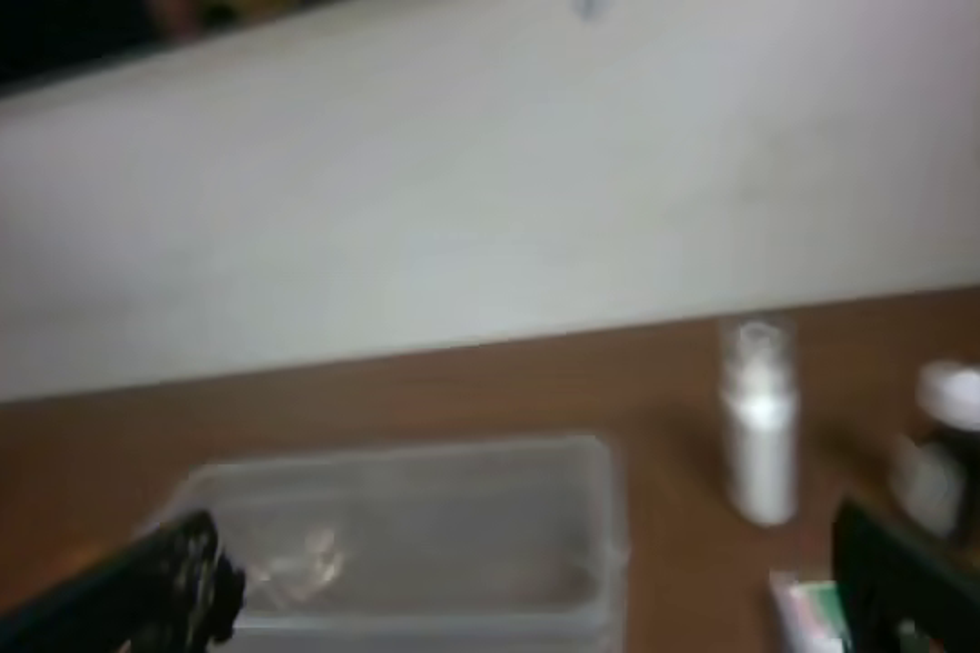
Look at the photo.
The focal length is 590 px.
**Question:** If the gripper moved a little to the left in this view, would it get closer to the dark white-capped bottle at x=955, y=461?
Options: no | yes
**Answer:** no

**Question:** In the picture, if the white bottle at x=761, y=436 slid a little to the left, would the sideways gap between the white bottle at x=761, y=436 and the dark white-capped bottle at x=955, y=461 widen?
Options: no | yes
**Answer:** yes

